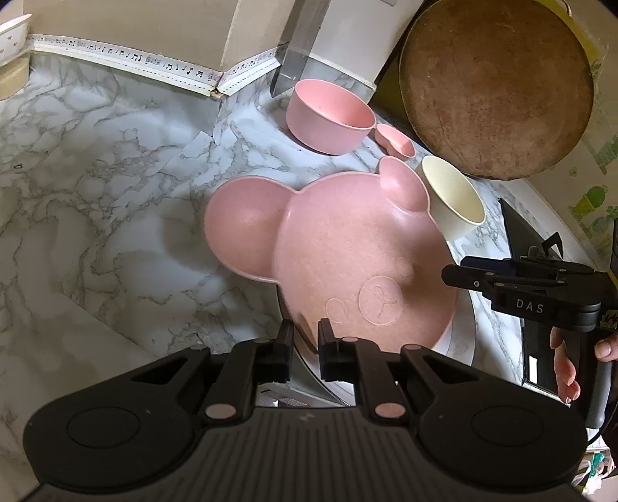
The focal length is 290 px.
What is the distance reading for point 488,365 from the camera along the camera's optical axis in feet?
0.920

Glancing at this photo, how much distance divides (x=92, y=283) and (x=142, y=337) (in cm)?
6.0

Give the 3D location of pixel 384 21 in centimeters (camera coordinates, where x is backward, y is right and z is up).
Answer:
(-32.7, 12.2, 36.9)

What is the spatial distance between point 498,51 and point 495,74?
0.142ft

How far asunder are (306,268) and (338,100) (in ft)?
0.960

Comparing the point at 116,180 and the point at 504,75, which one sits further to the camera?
the point at 504,75

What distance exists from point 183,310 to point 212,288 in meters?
0.029

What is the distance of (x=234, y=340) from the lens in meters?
0.201

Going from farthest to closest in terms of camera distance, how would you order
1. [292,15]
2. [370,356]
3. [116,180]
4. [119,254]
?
[292,15], [116,180], [119,254], [370,356]

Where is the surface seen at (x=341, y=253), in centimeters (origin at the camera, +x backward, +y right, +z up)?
(-22.4, 2.7, 0.2)

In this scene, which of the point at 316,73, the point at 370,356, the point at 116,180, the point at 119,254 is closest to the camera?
the point at 370,356

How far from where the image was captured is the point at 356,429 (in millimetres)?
54

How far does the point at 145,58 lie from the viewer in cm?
23.8

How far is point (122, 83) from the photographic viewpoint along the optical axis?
253mm

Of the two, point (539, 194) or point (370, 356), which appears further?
point (539, 194)

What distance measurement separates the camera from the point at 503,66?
0.989 ft

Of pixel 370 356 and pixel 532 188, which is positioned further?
pixel 532 188

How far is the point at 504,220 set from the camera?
49.1 cm

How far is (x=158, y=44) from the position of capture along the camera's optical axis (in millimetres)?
223

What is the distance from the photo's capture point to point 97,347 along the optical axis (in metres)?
0.157

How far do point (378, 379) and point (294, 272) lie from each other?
0.408 ft

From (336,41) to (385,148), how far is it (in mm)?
205

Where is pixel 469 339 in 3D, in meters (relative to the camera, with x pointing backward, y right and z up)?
(-0.220, 0.144, -0.073)
